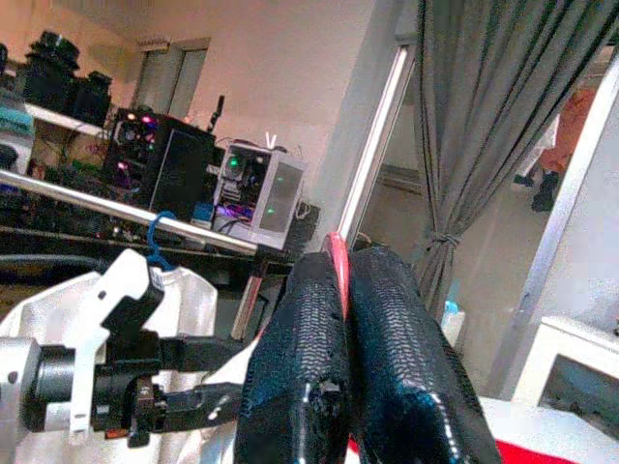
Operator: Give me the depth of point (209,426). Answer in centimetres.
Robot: 27.9
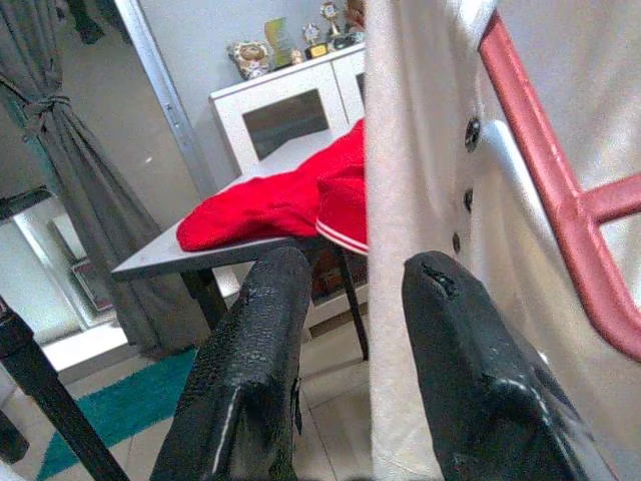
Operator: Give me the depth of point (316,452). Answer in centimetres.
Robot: 98.0
